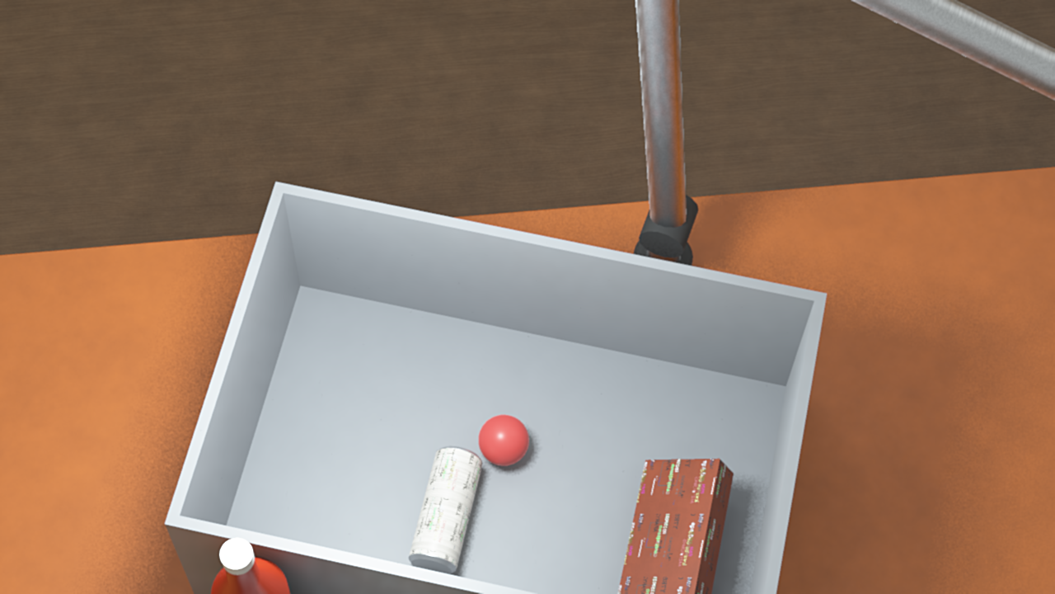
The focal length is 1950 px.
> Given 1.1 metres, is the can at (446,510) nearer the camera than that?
No
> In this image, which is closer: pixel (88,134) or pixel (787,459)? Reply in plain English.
In this photo, of pixel (88,134) and pixel (787,459), the one closer to the camera is pixel (787,459).
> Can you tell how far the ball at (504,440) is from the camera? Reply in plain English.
The range from the camera to the ball at (504,440) is 2.14 metres.
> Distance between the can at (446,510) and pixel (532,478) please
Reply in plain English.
Going straight from the can at (446,510) to pixel (532,478) covers 0.12 metres.
